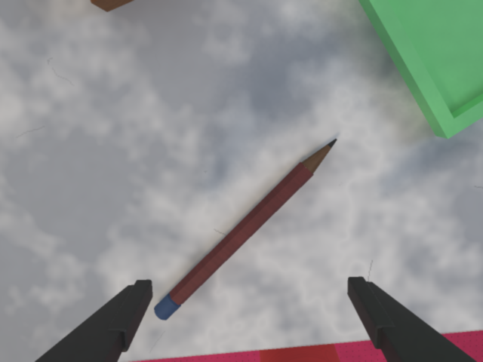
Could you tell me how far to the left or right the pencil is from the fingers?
3 millimetres left
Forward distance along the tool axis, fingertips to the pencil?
40 millimetres
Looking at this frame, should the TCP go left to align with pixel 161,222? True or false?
true
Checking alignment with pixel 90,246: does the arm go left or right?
left
